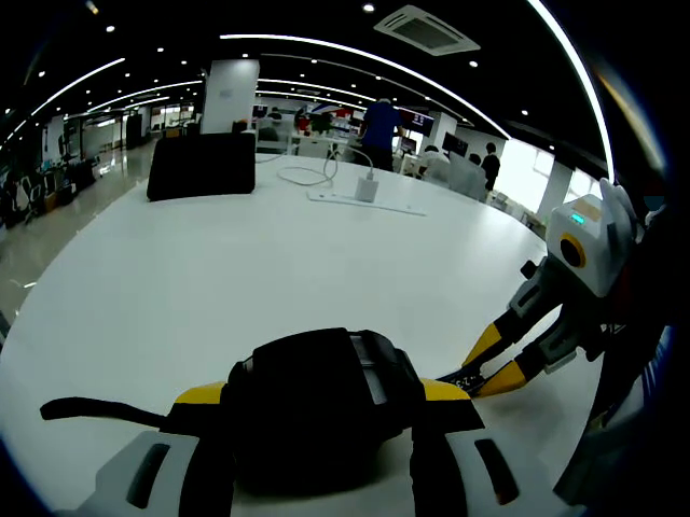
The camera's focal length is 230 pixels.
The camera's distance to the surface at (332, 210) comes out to 0.41 m.
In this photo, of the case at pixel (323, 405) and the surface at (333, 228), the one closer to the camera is the case at pixel (323, 405).
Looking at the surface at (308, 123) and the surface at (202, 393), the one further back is the surface at (308, 123).
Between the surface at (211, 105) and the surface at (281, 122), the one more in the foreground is the surface at (281, 122).
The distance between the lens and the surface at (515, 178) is 3.88 m.
